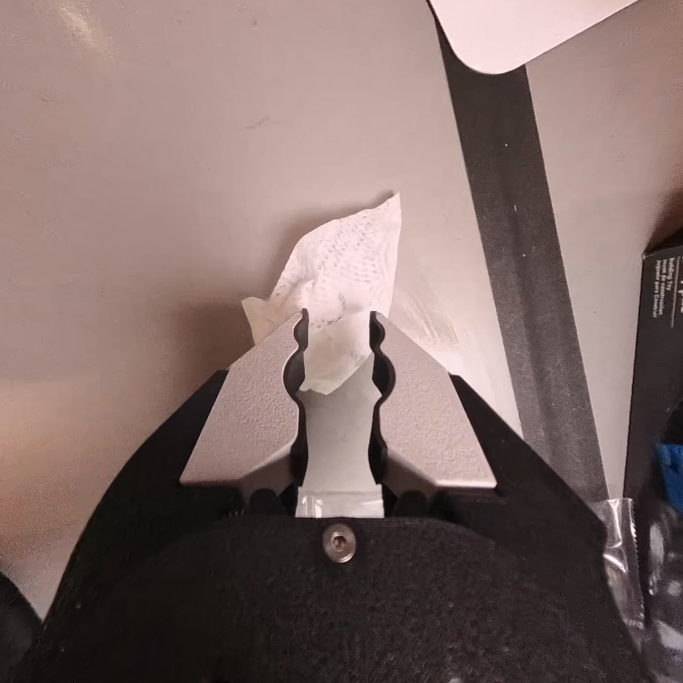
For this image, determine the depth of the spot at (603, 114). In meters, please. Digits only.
0.178
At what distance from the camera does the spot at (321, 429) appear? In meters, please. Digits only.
0.201
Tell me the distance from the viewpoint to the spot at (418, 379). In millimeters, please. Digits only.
91
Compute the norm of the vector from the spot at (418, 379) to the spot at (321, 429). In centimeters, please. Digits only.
12.7
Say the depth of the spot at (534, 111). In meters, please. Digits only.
0.179
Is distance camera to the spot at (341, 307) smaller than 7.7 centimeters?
no
